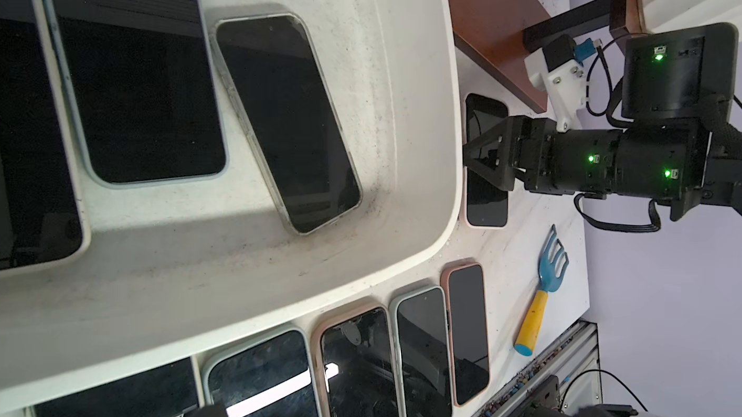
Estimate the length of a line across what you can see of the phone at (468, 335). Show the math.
Actual size: about 15.2 cm
Edges: (460, 265), (475, 395)
Apparent size = sqrt((475 - 460)^2 + (395 - 265)^2) = 131 px
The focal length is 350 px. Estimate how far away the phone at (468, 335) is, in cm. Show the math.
Depth = focal length * actual size / apparent size = 350 * 15.2 / 131 = 40.6 cm
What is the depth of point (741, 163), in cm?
24.6
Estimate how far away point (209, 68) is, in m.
0.237
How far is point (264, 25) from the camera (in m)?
0.260
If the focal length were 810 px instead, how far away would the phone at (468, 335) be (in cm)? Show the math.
Depth = focal length * actual size / apparent size = 810 * 15.2 / 131 = 94.0 cm
